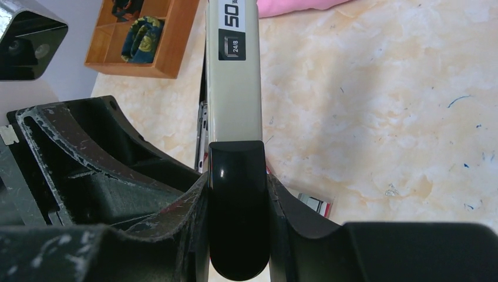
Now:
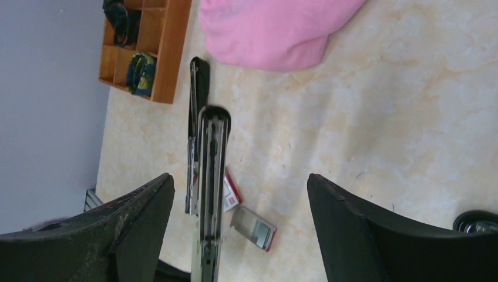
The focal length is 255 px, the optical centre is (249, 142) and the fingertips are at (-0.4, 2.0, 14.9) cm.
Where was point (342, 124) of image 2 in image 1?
[416, 49]
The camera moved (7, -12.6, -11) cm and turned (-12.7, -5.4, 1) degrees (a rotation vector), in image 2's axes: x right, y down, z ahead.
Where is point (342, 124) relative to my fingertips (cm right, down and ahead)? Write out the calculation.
In image 1: (416, 49)
Lens distortion: small
Without the rotation = (416, 49) rotated by (12.7, 5.4, -1) degrees = (475, -37)
Shift in y = -37 - 124 = -161 px
Pixels from centre = -37 - 142 = -179 px
Depth = (focal length × move down - pixels from centre × move ahead) / shift = (255 × (-12.6) - (-179) × (-11)) / (-161) = (-3213 - 1969) / (-161) = -5182 / (-161) = 32.2 cm
Right of the camera ≈ 11.9 cm
Down from the camera ≈ -2.3 cm
Offset = (right, down, depth) - fingertips = (11.9, -2.3, 32.2) - (-0.4, 2.0, 14.9) = (12.3, -4.3, 17.3) cm
Between the fingers? no
